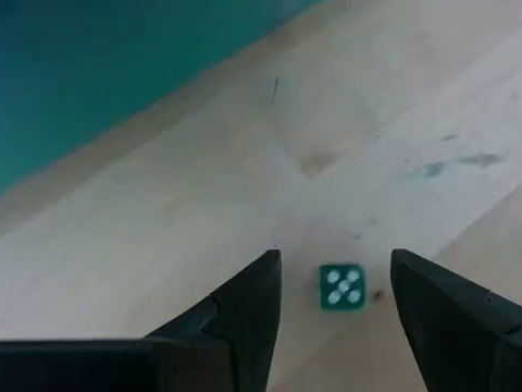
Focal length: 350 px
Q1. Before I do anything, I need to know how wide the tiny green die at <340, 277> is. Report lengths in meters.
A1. 0.015 meters

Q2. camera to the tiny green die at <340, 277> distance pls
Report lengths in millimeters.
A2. 116 millimeters

